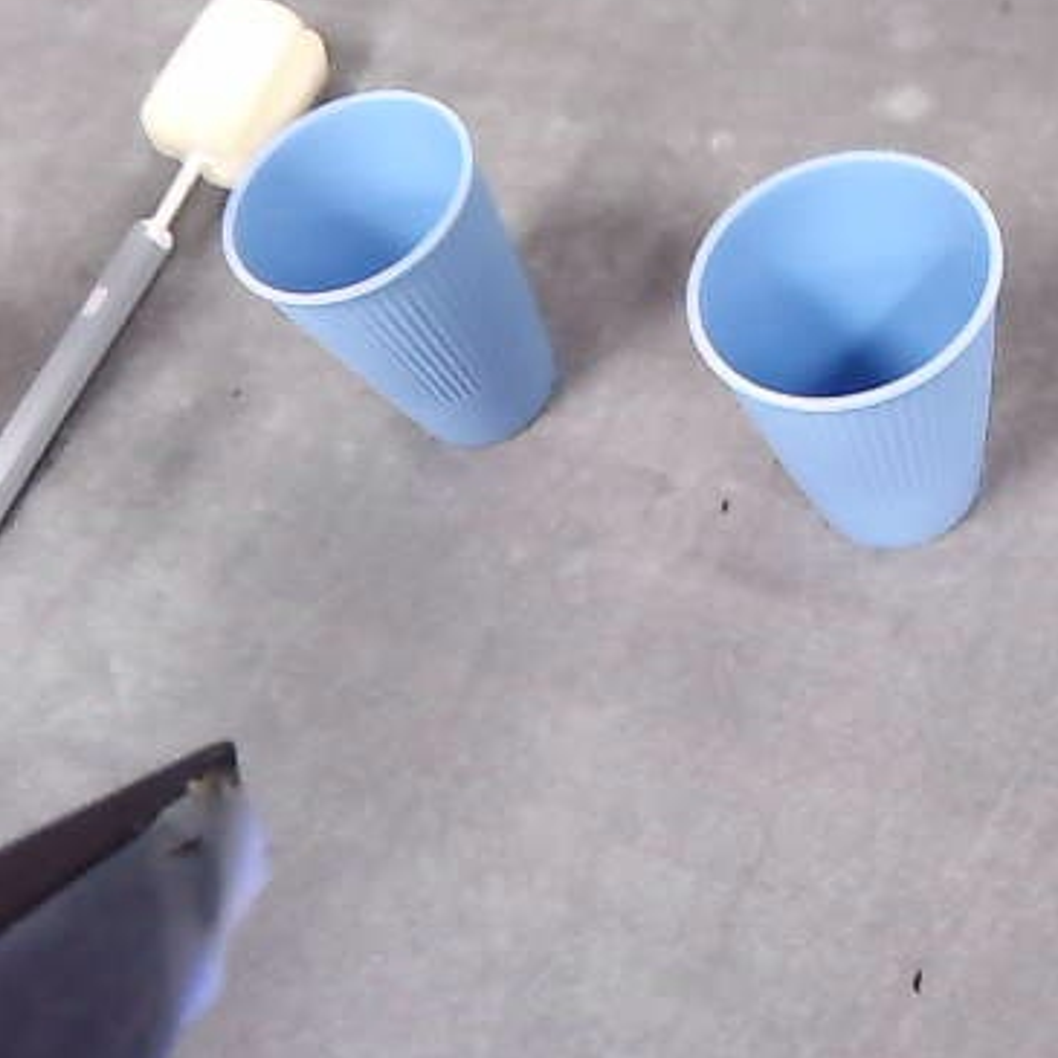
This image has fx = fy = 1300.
Looking at this picture, how long is the cup near (x=363, y=227) in cm? Round it.
Answer:
about 12 cm
Do you know how wide the cup near (x=363, y=227) is in cm? Round it.
Answer:
about 7 cm
